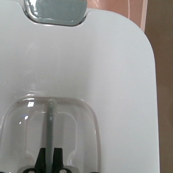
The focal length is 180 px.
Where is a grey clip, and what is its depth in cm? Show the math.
Pixel: (55, 8)
Edges: (24, 6), (84, 14)
Size in pixels = √((84 - 24)² + (14 - 6)²) = 61 px
True size ≈ 6.0 cm
Distance from the camera = focal length · true size / size in pixels = 180 · 6.0 / 61 = 17.7 cm
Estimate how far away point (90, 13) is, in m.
0.18
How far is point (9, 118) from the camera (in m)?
0.17
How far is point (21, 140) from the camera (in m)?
0.17
